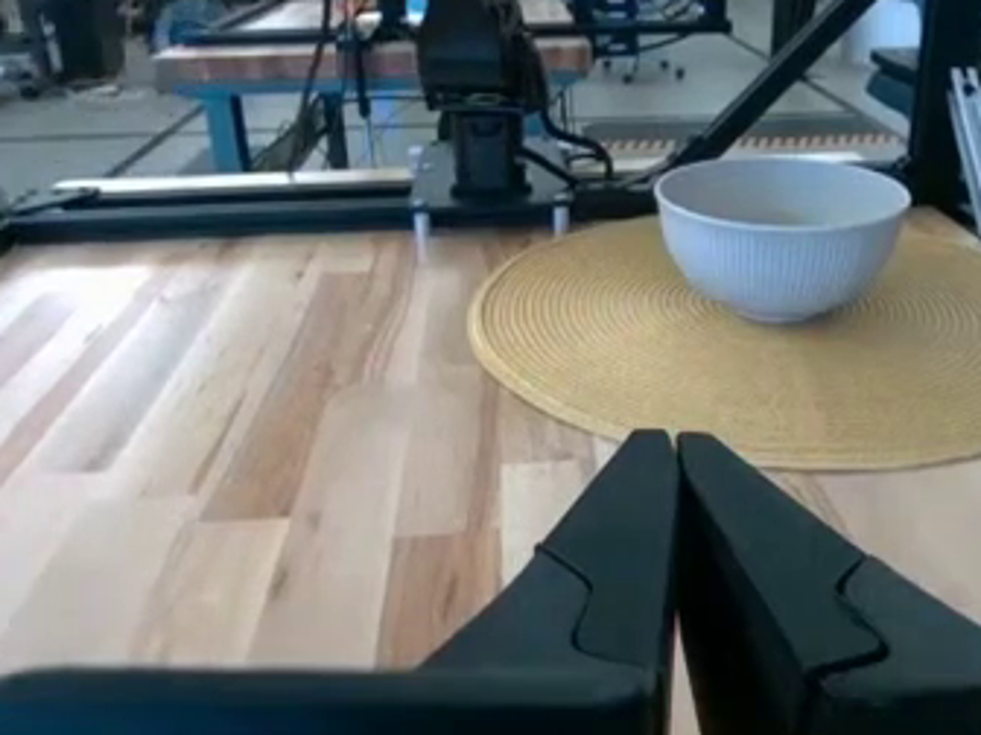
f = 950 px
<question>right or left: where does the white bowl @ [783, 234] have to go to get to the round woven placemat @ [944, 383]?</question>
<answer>Right.</answer>
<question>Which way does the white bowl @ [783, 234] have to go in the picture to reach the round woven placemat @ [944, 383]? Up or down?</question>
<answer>Down.</answer>
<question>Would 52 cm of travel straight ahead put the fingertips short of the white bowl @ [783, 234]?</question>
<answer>No.</answer>
